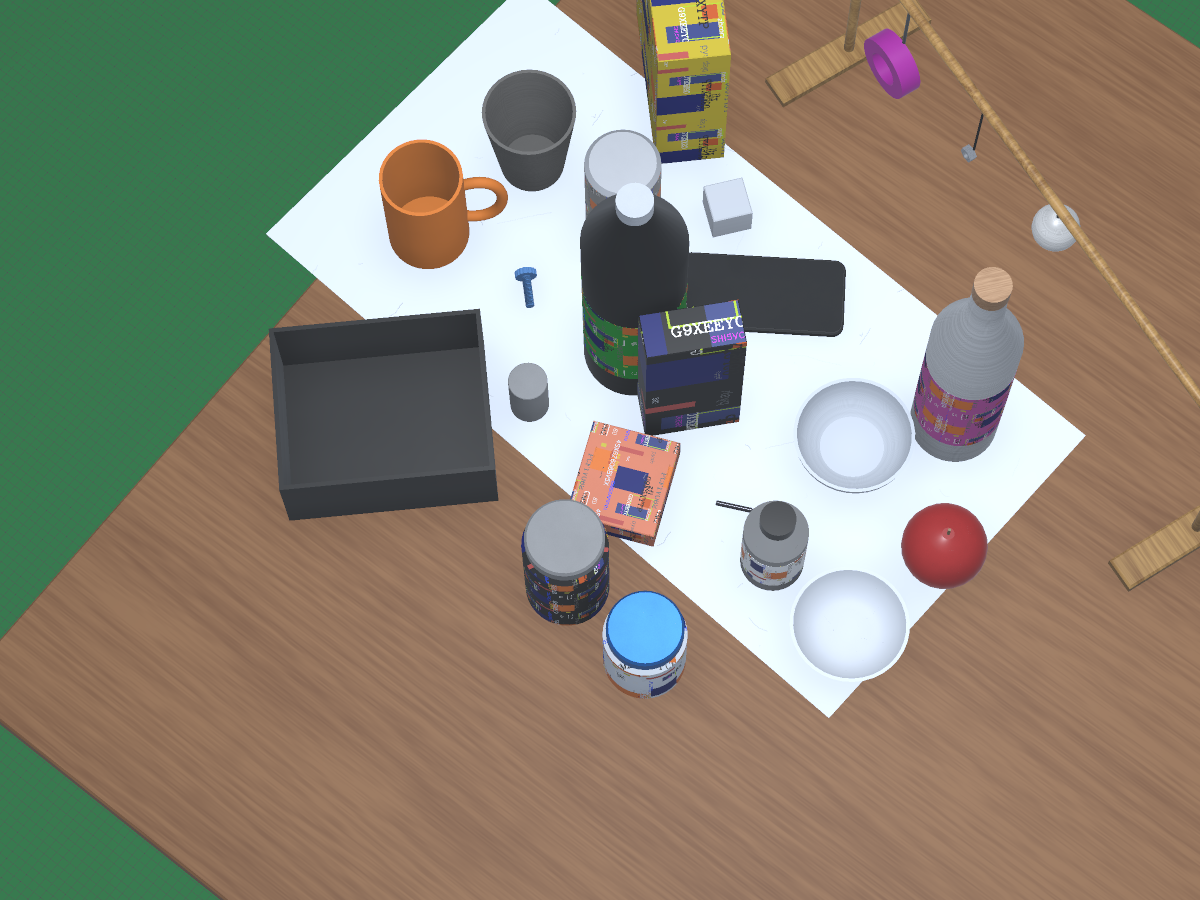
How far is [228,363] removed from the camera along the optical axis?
3460mm

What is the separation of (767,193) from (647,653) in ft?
1.56

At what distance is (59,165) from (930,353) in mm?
1463

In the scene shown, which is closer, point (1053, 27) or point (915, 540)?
point (915, 540)

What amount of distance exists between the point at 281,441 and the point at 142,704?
0.820 ft

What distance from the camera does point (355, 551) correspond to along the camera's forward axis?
8.411 feet

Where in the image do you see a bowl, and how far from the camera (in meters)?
(854, 435), 2.591 meters

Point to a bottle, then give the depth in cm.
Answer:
[774,545], 246.4 cm

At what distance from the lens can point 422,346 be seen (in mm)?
2609

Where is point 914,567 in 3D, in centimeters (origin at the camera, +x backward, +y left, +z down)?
(-250.9, -26.3, 9.8)

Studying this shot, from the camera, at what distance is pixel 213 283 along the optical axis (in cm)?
349.5

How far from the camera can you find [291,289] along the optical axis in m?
3.49

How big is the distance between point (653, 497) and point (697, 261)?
0.23m

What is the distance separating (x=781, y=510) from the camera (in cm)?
245.4

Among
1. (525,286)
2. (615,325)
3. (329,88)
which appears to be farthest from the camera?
(329,88)

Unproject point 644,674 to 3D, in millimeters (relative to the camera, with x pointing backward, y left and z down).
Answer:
(-2443, -36, 183)

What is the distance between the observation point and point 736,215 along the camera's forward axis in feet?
8.62

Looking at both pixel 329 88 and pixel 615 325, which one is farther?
pixel 329 88

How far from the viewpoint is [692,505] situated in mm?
2575
